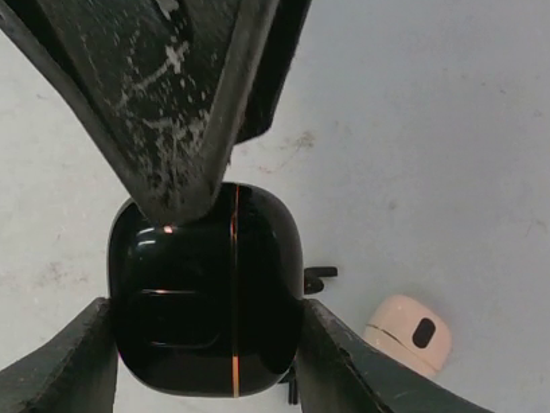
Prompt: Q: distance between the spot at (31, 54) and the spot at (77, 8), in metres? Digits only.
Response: 0.011

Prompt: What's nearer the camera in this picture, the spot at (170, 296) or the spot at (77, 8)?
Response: spot at (77, 8)

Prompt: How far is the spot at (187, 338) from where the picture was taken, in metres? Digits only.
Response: 0.126

